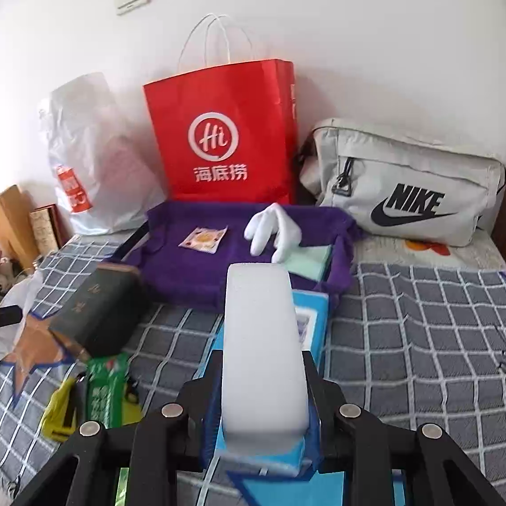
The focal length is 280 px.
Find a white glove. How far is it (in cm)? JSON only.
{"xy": [269, 223], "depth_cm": 37.6}
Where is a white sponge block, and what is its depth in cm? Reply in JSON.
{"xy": [264, 390], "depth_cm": 9.0}
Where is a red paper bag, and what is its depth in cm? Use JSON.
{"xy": [224, 122], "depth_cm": 36.6}
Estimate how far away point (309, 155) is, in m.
0.45
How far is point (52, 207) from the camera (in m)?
0.70
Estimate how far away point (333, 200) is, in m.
0.41
